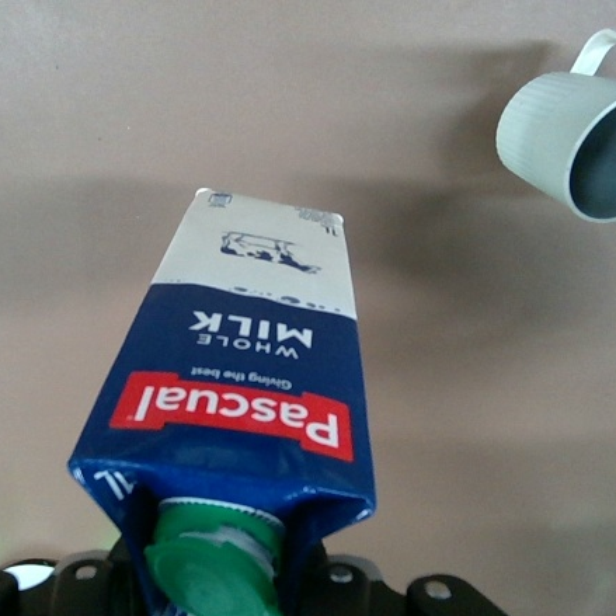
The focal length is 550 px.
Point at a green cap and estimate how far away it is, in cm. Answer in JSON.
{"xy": [204, 567], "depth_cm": 10.5}
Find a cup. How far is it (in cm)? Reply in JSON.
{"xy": [578, 132], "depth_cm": 32.6}
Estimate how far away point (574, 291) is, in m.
0.50
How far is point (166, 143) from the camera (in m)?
0.44
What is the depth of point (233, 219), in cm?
19.3
